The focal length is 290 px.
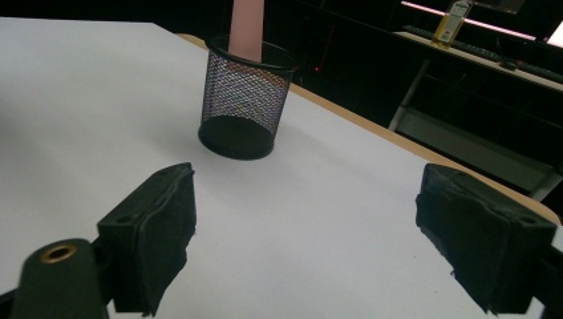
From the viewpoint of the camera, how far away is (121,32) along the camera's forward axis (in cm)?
53.1

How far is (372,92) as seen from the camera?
1.696 m

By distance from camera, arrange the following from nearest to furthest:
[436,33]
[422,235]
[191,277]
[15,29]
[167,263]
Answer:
1. [167,263]
2. [191,277]
3. [422,235]
4. [15,29]
5. [436,33]

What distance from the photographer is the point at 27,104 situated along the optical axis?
275mm

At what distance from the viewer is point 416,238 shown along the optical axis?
0.261m

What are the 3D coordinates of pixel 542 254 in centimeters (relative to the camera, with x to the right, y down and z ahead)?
(5.6, 2.0, 6.1)

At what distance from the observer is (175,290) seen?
16.6cm

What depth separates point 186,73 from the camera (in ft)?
1.459

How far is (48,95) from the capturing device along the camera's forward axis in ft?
0.981

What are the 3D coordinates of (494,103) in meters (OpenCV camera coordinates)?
(1.090, -0.292, 1.454)

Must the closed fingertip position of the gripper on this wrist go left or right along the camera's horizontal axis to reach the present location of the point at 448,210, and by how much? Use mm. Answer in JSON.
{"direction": "right", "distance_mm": 37}

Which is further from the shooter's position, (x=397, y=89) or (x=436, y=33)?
(x=397, y=89)

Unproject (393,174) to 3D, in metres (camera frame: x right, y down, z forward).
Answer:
(0.138, 0.017, 0.349)

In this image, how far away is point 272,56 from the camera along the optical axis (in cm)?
29.2

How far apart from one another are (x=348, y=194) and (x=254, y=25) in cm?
17.9

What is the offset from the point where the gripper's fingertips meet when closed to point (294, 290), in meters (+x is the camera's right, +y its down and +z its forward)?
(0.000, 0.076, 0.073)

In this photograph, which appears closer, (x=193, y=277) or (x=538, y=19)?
(x=193, y=277)

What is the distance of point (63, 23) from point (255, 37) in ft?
1.479

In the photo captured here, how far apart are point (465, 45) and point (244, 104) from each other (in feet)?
4.438

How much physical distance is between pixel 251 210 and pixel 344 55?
1.698 meters

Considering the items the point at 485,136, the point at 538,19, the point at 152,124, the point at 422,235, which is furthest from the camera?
the point at 485,136

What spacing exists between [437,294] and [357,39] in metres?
1.694

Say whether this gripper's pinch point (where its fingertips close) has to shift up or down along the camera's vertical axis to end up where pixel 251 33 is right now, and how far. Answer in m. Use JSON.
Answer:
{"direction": "up", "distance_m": 0.112}

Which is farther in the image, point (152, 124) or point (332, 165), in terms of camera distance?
point (332, 165)

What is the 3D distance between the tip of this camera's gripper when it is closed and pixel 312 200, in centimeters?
15.9

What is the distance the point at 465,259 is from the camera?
7.3 centimetres

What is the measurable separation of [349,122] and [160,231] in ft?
1.345
